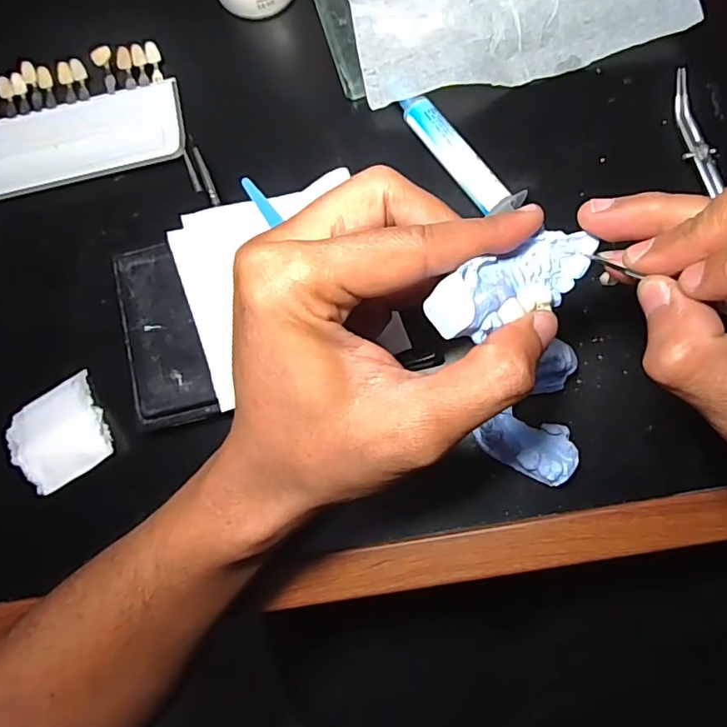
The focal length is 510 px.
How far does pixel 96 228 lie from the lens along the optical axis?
0.31 meters

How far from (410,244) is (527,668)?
536 mm

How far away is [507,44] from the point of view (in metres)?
0.27

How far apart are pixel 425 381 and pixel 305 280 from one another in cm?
4.6

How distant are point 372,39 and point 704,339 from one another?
24.3cm

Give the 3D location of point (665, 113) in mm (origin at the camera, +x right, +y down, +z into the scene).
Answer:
(163, -135, 253)

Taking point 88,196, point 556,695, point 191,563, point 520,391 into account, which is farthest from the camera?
point 556,695

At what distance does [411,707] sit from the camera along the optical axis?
0.51 meters

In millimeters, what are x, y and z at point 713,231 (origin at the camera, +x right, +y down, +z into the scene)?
(100, -38, 132)

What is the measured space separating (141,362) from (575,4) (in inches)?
11.58

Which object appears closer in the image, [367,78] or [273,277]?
[273,277]

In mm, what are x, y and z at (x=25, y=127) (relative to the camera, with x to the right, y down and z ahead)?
(-189, -135, 323)

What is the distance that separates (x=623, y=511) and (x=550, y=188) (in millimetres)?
172

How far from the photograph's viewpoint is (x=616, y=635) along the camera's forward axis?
50.9 centimetres

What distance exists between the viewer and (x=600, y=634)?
1.681 feet

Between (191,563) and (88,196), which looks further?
(88,196)

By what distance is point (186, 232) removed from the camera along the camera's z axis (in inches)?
10.50

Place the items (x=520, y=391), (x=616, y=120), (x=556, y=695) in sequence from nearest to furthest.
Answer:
(x=520, y=391), (x=616, y=120), (x=556, y=695)

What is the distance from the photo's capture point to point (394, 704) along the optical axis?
51.2cm

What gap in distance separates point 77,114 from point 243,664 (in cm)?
98.4

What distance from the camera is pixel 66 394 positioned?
299mm

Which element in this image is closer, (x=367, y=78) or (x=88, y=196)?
(x=367, y=78)

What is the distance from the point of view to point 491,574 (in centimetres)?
24.4
